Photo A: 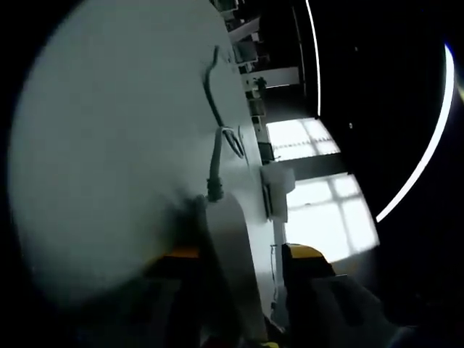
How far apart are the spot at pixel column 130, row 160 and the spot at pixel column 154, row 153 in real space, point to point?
2 cm
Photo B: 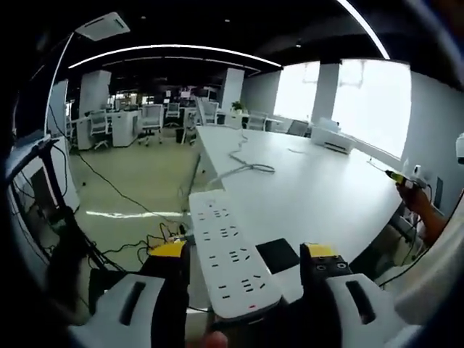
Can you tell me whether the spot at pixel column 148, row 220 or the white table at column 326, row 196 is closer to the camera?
the white table at column 326, row 196
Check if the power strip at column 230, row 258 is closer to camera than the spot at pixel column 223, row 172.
yes
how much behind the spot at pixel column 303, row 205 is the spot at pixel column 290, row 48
238 cm
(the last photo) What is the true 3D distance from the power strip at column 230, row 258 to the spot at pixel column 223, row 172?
27 cm
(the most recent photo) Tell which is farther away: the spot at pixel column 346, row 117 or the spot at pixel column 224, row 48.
the spot at pixel column 224, row 48
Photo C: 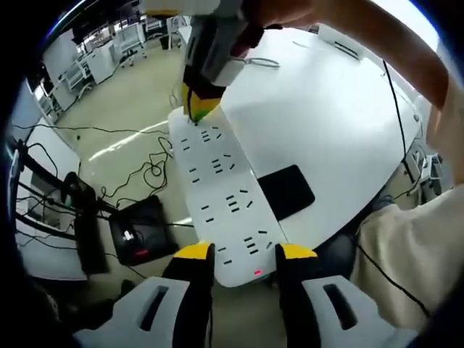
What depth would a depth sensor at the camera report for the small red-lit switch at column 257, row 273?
11 cm
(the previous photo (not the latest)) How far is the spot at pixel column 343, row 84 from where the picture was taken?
230 cm
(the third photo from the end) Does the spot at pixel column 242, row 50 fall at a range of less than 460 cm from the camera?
yes
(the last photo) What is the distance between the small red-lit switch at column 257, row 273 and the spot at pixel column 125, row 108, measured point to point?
190 cm
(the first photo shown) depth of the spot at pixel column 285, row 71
438 cm
